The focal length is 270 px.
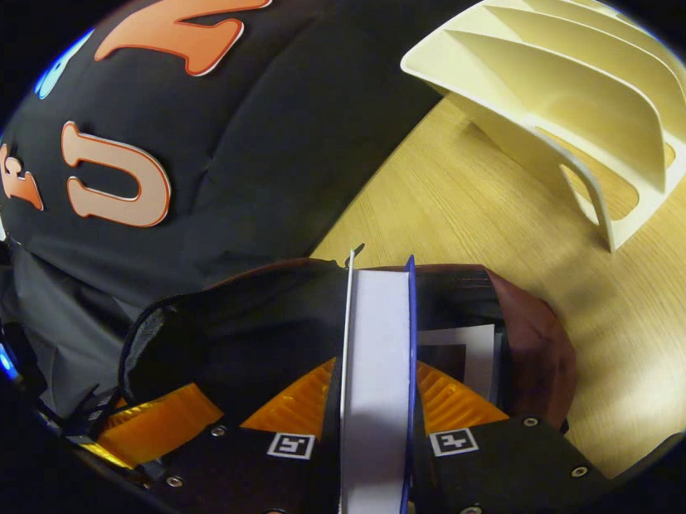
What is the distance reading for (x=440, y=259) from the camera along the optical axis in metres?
0.327

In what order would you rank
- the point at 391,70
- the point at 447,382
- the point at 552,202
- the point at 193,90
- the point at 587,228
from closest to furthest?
the point at 447,382
the point at 587,228
the point at 552,202
the point at 193,90
the point at 391,70

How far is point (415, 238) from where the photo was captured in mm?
379

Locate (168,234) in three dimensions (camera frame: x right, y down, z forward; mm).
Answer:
(-408, -59, 525)

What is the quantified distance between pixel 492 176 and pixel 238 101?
1.266 feet

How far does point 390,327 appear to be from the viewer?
0.129 metres

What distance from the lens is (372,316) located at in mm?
133

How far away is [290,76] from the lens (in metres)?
0.306

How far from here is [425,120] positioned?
43.9 centimetres

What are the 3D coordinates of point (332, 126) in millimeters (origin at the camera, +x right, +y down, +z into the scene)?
(-22, -250, 403)

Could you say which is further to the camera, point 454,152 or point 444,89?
point 454,152

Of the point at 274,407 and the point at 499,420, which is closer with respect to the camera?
the point at 499,420

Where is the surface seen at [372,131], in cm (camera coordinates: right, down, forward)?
(4.8, -25.7, 43.1)

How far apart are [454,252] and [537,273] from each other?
11.7cm

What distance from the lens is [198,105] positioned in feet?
0.995

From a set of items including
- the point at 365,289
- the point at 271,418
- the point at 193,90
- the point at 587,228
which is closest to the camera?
the point at 271,418

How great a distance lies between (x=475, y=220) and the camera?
0.966ft

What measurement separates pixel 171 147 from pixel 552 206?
55.2cm

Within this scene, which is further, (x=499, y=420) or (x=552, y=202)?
(x=552, y=202)

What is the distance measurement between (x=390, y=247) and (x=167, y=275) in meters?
0.613

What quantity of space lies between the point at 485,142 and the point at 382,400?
378 millimetres

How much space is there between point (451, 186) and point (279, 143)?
29.0 centimetres

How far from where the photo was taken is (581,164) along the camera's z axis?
0.090 metres
